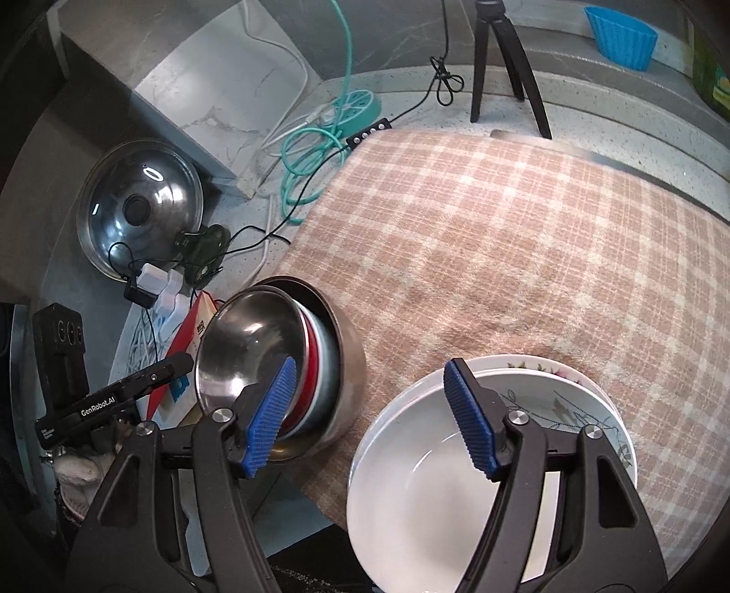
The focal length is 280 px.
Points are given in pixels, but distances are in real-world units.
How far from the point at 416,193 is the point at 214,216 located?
0.47 metres

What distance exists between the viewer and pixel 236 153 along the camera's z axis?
43.5 centimetres

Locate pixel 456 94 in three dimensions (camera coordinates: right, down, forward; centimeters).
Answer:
(14.5, -31.3, 36.0)

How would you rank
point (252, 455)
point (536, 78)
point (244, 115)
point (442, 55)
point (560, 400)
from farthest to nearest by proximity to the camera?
point (244, 115)
point (442, 55)
point (536, 78)
point (560, 400)
point (252, 455)

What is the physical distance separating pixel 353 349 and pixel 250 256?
30.5 cm

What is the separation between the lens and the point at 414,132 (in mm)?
318

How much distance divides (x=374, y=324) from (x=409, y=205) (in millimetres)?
124

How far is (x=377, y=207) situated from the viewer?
0.29 m

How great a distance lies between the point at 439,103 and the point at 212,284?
0.48 m

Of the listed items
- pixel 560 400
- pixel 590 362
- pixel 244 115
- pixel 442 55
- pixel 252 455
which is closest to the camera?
pixel 252 455

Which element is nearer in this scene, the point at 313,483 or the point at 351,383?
the point at 351,383

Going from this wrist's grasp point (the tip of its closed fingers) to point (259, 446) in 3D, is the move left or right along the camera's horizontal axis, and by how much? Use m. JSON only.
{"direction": "left", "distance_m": 0.034}

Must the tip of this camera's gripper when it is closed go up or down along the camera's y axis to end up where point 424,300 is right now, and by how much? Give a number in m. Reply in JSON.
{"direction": "up", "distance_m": 0.026}

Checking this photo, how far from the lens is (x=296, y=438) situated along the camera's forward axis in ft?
0.52

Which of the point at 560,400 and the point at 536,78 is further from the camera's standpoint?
the point at 536,78

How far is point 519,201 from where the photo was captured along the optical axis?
220mm

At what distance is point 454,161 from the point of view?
0.27 m

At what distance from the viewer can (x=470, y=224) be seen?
0.770ft

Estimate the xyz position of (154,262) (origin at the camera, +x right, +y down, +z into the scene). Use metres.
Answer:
(-0.453, -0.055, 0.474)

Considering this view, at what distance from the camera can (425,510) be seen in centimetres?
14.6

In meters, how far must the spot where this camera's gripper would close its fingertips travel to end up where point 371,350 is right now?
0.11

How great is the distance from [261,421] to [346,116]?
0.47 metres

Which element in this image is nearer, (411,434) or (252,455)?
(252,455)

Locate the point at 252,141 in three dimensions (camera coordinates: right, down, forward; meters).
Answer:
(-0.216, -0.277, 0.450)

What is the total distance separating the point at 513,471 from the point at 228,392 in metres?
0.20

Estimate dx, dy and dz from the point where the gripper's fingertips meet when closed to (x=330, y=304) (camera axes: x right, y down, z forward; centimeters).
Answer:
(-2.5, -2.6, 5.5)

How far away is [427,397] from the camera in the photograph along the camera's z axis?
153 mm
